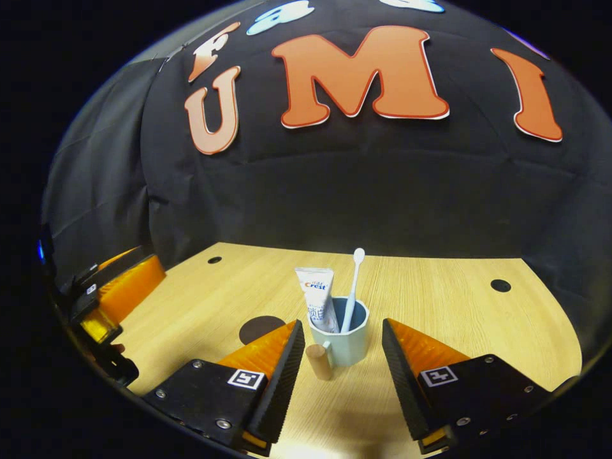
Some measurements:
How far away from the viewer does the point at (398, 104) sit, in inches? 11.6 in
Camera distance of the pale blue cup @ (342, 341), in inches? 7.8 in
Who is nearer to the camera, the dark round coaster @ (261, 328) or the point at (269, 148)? The dark round coaster @ (261, 328)
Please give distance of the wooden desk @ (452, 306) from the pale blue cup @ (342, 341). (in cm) 25.1 cm
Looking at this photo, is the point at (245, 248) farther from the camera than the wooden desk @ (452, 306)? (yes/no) Yes
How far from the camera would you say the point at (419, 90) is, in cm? 25.4 cm
